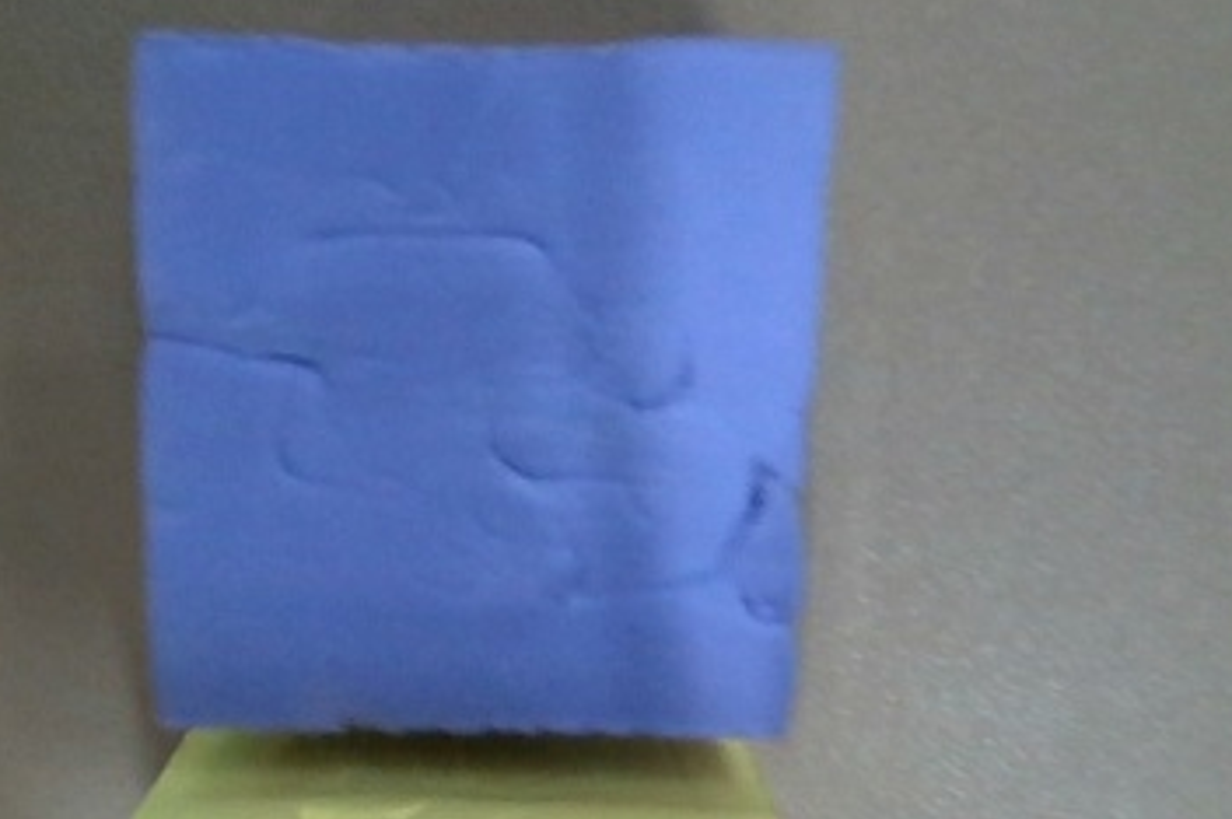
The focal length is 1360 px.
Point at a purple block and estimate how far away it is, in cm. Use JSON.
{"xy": [484, 302], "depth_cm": 11.9}
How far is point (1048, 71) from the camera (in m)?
0.167
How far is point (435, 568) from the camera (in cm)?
12.3
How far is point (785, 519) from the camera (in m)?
0.122
